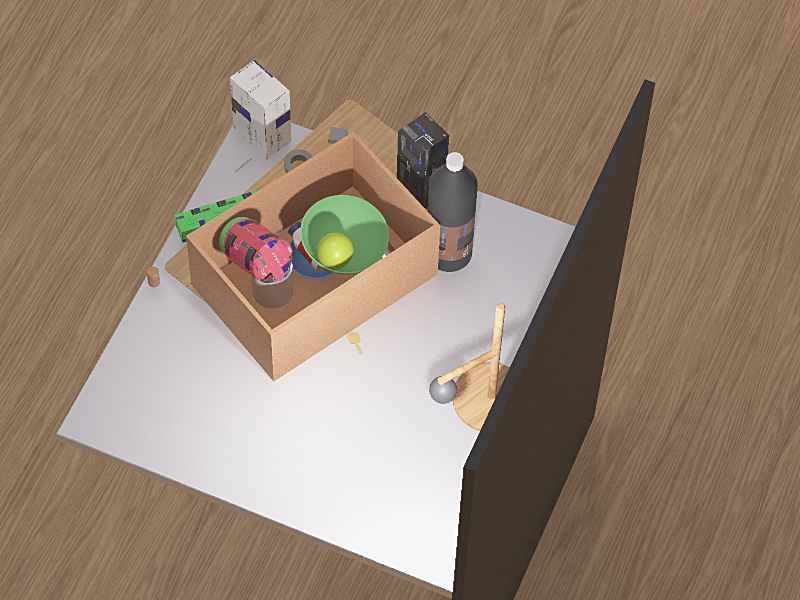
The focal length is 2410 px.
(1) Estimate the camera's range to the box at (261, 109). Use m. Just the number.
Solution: 4.51
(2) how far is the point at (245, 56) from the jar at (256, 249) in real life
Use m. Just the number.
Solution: 1.44
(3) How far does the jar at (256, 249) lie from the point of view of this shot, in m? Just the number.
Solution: 4.30
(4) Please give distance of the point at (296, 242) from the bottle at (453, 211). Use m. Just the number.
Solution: 0.33
